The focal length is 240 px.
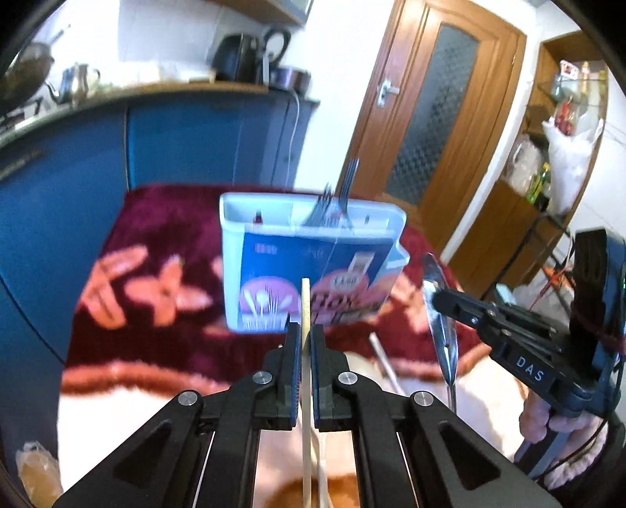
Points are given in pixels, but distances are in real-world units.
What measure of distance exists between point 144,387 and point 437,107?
163.2cm

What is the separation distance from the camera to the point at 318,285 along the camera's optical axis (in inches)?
7.99

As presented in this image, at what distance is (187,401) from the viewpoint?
2.46 inches

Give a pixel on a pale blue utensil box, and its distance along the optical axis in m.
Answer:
(235,250), 0.170 m

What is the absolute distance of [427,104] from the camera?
3.429 ft

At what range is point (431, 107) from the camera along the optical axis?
104.6cm

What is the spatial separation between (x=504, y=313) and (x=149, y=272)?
0.356 metres

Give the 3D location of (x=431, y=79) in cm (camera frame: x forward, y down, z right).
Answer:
(93.7, -108.7, 71.5)

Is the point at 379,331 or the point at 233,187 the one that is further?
the point at 233,187

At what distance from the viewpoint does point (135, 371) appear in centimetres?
15.8

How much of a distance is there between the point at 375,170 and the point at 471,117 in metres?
0.747

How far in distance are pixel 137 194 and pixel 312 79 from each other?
1.366 metres

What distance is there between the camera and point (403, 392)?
20.8cm

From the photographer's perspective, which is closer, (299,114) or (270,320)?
(270,320)

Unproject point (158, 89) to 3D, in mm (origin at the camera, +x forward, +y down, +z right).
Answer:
(343, -389, -326)

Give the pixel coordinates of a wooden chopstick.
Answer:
[305, 301]

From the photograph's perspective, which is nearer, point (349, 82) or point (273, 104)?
point (273, 104)

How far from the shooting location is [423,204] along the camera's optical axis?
1413mm

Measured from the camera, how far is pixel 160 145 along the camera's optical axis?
18.33 inches

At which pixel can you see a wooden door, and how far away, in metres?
(430, 117), 1.087 metres
